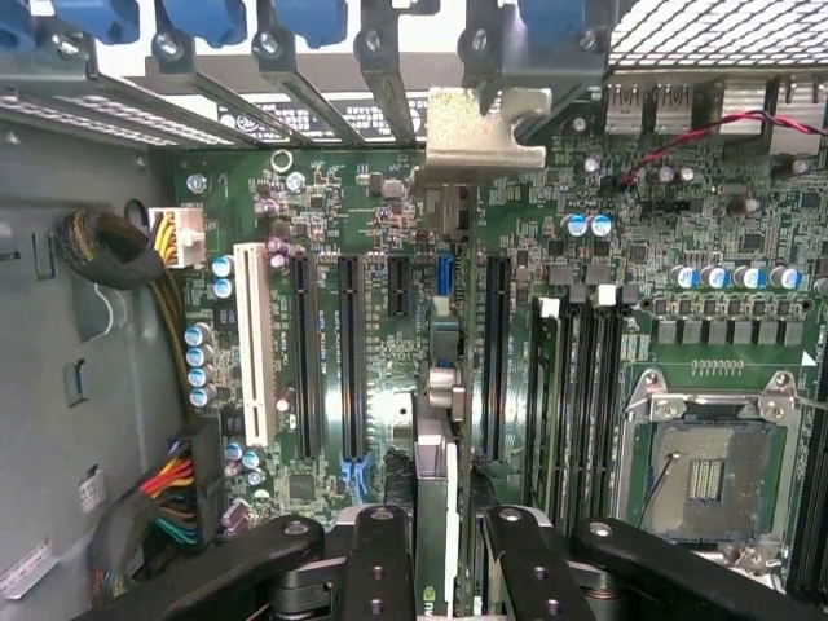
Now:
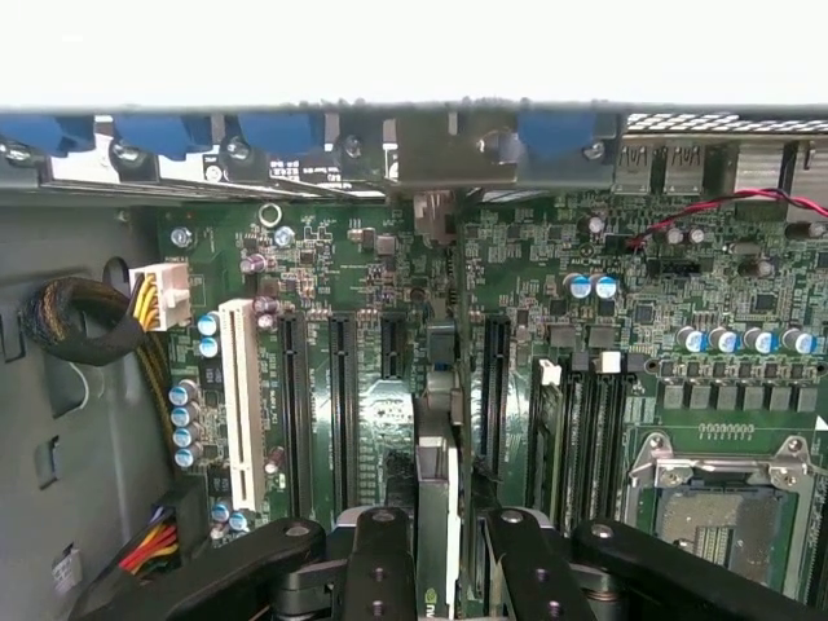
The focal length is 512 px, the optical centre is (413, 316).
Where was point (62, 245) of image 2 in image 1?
[88, 178]
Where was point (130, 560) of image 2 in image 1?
[149, 485]
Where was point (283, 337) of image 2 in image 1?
[295, 276]
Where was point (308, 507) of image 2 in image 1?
[318, 447]
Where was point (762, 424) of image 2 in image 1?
[751, 360]
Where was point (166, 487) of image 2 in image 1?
[181, 424]
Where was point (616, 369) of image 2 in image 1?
[612, 302]
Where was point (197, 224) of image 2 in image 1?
[211, 171]
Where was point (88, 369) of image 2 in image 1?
[112, 296]
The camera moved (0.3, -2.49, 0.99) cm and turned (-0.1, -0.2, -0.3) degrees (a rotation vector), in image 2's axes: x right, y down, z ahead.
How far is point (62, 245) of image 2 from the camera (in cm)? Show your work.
In image 1: (88, 178)
Lens distortion: small
With the camera's turn undone = (88, 178) rotated by (0.1, 0.2, 0.3) degrees = (91, 176)
Parallax in y = 176 - 245 = -69 px
Pixels from centre = 176 - 316 = -140 px
Depth = (focal length · move down - pixels from centre · move ahead) / parallax = (512 · (-2.49) - (-140) · 0.99) / (-69) = (-1274.88 - (-138.6)) / (-69) = -1136.28 / (-69) = 16.5 cm
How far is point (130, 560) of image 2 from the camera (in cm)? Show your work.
In image 1: (149, 485)
Lens distortion: small
With the camera's turn undone = (149, 485) rotated by (0.1, 0.2, 0.3) degrees = (151, 482)
Parallax in y = 482 - 560 = -78 px
Pixels from centre = 482 - 316 = 166 px
Depth = (focal length · move down - pixels from centre · move ahead) / parallax = (512 · (-2.49) - 166 · 0.99) / (-78) = (-1274.88 - 164.34) / (-78) = -1439.22 / (-78) = 18.5 cm
